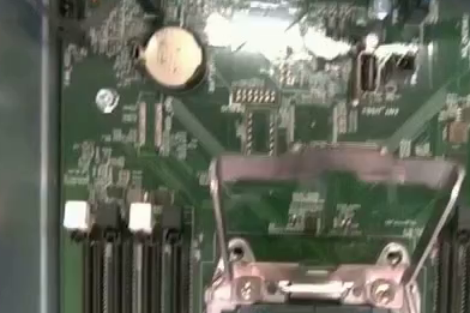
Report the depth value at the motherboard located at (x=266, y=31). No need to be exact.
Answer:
0.17 m
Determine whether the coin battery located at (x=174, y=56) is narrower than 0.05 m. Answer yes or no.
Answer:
yes
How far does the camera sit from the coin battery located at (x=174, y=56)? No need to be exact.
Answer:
0.16 m
